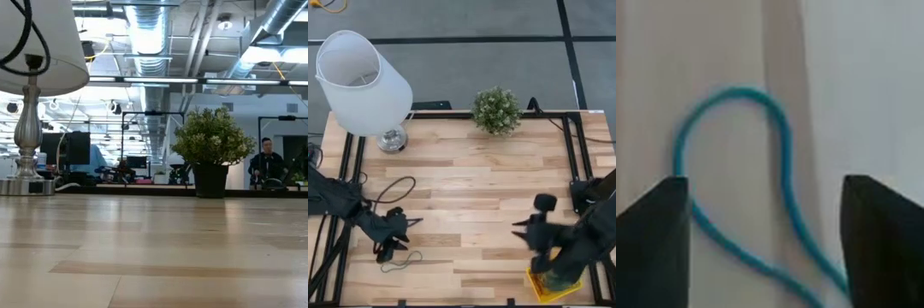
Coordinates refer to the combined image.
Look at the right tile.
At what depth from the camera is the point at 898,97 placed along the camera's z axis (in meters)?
0.215

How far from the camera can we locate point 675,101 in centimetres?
18.0

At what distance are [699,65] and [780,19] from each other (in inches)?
1.26

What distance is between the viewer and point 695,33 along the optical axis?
186 mm

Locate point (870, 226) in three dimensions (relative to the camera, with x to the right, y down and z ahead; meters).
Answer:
(0.014, 0.010, 0.093)

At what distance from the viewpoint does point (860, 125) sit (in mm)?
206

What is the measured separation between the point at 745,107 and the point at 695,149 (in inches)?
0.80

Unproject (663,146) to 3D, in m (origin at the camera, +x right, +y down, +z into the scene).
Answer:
(-0.029, -0.002, 0.176)

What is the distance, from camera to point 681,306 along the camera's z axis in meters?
0.095

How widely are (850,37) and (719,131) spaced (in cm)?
5.7

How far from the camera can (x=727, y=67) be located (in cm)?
18.9

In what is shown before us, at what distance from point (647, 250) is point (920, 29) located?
0.558ft

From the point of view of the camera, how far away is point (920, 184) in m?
0.213

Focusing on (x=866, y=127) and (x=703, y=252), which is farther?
(x=866, y=127)

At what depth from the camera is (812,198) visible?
0.639 feet
